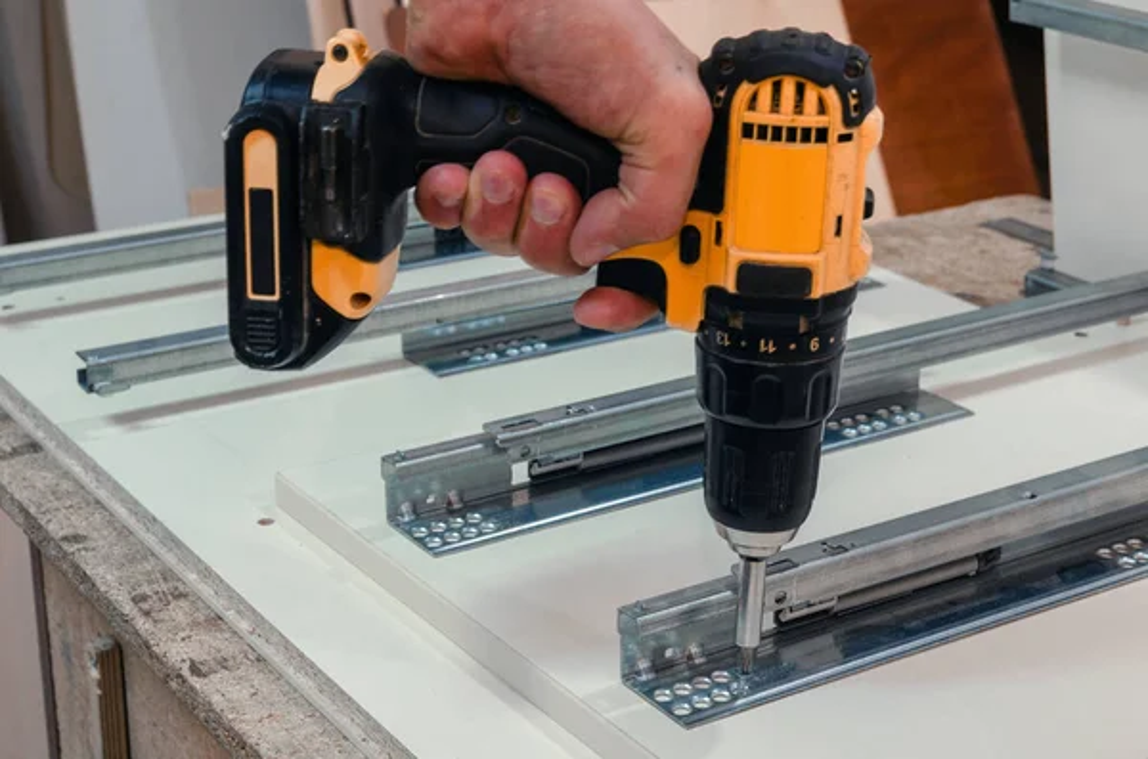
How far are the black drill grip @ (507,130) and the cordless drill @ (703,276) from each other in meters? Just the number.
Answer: 0.093
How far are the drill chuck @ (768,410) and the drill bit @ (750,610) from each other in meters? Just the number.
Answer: 0.085
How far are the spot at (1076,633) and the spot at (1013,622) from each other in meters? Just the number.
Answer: 0.024
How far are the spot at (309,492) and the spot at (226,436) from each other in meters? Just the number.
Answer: 0.100
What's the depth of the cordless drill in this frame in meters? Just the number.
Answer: 0.849
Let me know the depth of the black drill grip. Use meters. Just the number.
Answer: 0.881
